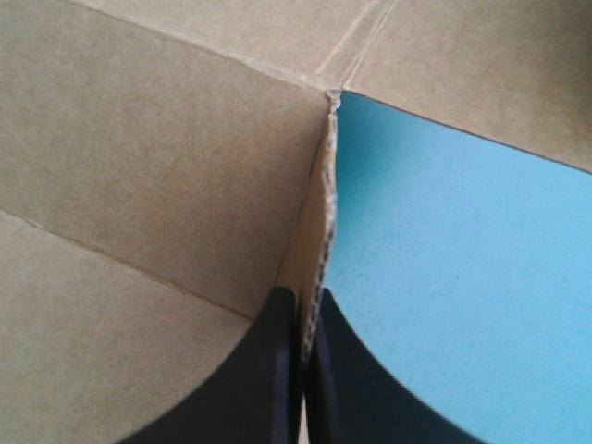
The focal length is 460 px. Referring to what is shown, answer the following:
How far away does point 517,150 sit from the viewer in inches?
14.19

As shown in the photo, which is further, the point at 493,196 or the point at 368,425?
the point at 493,196

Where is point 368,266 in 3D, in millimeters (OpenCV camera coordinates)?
(50, 45, 308)

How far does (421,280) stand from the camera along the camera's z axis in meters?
0.316

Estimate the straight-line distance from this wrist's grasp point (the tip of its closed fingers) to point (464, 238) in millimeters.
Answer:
242

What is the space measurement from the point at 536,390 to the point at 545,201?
5.49 inches

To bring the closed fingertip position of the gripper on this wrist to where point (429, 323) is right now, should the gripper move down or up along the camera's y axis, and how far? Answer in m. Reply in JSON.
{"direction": "down", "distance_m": 0.051}

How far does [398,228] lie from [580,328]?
0.159 meters

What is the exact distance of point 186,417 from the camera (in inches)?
2.55

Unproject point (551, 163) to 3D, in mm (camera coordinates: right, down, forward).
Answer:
(205, -30, 368)

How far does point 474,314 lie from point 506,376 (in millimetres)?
46

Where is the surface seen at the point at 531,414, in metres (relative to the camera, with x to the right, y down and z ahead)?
(0.162, 0.147, 0.316)

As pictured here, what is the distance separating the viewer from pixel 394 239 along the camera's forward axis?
318 millimetres

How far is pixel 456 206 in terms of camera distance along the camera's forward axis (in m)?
0.336

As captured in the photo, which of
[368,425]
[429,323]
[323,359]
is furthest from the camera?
[429,323]

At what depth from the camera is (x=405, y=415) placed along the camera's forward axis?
0.067 metres

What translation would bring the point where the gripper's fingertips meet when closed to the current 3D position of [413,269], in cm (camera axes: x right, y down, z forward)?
(8.1, 1.6, 19.4)

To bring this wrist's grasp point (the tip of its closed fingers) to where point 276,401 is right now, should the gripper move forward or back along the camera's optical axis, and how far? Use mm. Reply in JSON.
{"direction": "back", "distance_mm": 52}

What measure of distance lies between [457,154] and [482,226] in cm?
5.6

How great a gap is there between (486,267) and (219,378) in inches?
11.64

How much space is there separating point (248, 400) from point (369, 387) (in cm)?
2.0

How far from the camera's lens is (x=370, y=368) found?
0.268 ft

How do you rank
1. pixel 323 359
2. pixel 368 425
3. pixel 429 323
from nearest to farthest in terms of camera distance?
pixel 368 425, pixel 323 359, pixel 429 323

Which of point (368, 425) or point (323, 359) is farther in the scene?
point (323, 359)

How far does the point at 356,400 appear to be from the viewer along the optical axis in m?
0.071

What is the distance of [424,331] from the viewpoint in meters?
0.308

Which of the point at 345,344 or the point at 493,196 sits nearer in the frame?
the point at 345,344
